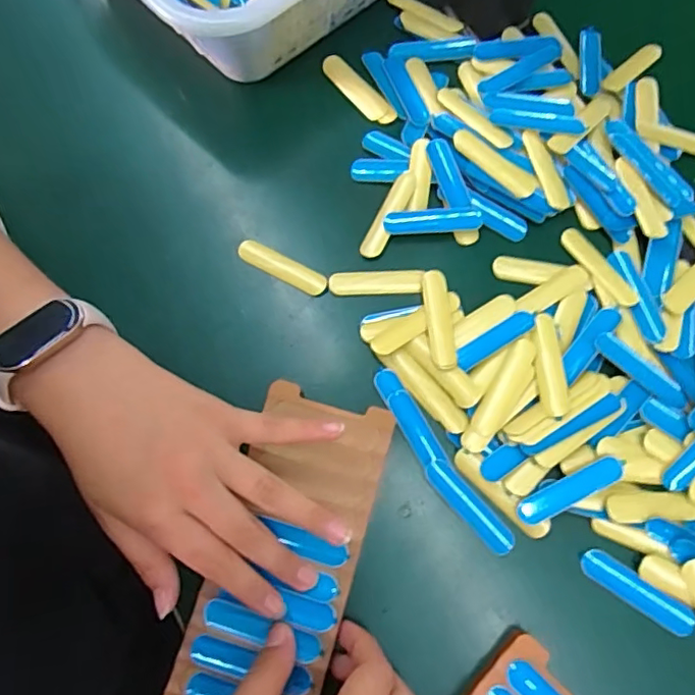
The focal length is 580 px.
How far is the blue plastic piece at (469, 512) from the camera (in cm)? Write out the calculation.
Endpoints: (428, 462), (511, 551)
Real size ≈ 6.8 cm
Size in pixels = sqrt((511 - 428)^2 + (551 - 462)^2) = 122 px
Depth = focal length * real size / size in pixels = 580 * 6.8 / 122 = 32.3 cm
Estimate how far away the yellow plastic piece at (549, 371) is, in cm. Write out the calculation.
Endpoints: (540, 313), (557, 418)
Real size ≈ 6.2 cm
Size in pixels = sqrt((557 - 540)^2 + (418 - 313)^2) = 106 px
Depth = focal length * real size / size in pixels = 580 * 6.2 / 106 = 33.9 cm
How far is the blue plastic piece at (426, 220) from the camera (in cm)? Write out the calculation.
Endpoints: (382, 224), (483, 218)
Real size ≈ 6.5 cm
Size in pixels = sqrt((483 - 382)^2 + (224 - 218)^2) = 101 px
Depth = focal length * real size / size in pixels = 580 * 6.5 / 101 = 37.3 cm
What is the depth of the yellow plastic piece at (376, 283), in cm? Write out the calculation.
Endpoints: (328, 285), (421, 281)
Real size ≈ 5.9 cm
Size in pixels = sqrt((421 - 328)^2 + (285 - 281)^2) = 93 px
Depth = focal length * real size / size in pixels = 580 * 5.9 / 93 = 36.8 cm
